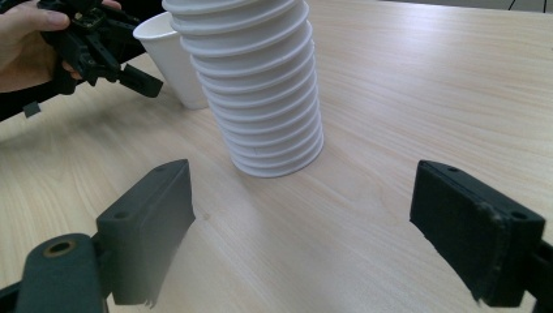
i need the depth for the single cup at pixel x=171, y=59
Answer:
about 28.6 centimeters
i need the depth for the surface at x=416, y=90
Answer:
about 27.9 centimeters
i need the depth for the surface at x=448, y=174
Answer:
about 8.2 centimeters
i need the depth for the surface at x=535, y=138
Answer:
about 21.0 centimeters
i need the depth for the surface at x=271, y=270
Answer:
about 17.8 centimeters
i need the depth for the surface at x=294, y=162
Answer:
about 22.6 centimeters
